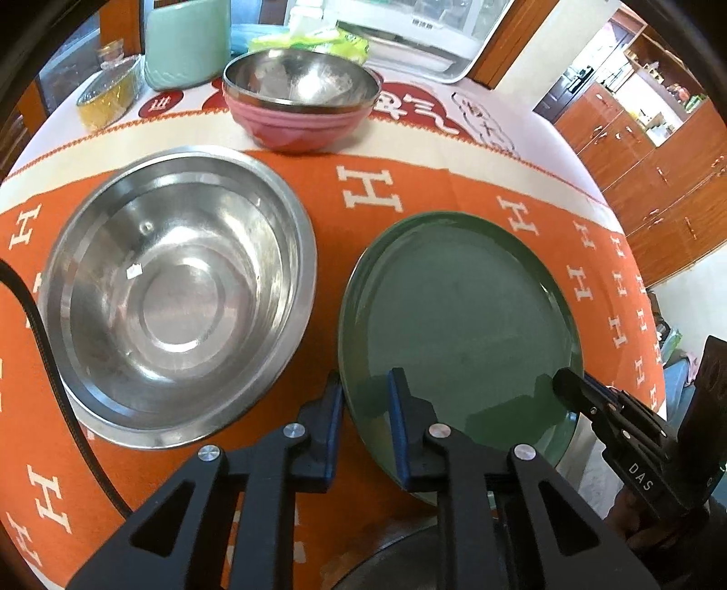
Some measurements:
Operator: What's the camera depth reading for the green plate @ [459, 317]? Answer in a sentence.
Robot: It's about 15.5 centimetres away.
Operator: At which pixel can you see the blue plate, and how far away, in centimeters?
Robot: I can't tell, because I don't see any blue plate.
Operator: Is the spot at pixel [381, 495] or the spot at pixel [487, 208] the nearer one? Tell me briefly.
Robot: The spot at pixel [381, 495].
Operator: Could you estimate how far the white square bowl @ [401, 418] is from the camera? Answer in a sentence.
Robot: I'd need a view that shows the white square bowl, and this one doesn't.
